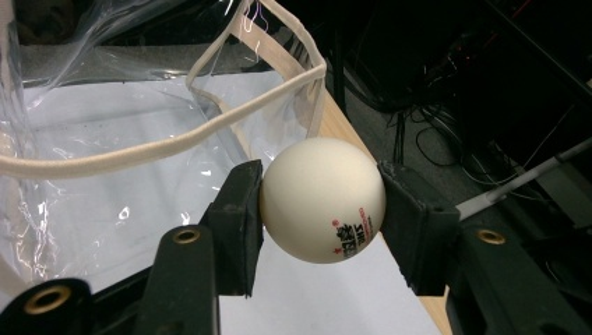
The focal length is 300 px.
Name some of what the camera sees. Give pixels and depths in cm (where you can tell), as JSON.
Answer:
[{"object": "ball", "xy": [321, 200], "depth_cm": 6.9}, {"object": "clear bag", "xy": [173, 150]}]

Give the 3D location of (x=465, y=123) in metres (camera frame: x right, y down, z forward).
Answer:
(0.892, -0.228, 1.584)

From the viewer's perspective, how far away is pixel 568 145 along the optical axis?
4.035 feet

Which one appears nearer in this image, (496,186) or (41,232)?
(41,232)

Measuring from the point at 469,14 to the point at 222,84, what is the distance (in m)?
1.200

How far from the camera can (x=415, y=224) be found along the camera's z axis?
7.0cm

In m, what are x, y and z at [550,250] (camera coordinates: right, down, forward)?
(0.743, 0.243, 0.877)

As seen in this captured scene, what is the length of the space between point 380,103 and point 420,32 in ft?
1.296

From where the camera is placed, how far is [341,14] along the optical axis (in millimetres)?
1334

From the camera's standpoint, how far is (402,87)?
154.0cm

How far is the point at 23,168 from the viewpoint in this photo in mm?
111

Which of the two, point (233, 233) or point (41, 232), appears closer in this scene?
point (233, 233)

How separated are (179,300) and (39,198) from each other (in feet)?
1.133

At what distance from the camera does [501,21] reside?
871 mm

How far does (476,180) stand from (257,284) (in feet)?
5.119

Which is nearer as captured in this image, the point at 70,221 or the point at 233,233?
the point at 233,233

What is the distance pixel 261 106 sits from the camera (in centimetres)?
18.5

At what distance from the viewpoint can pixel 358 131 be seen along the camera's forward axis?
4.914ft
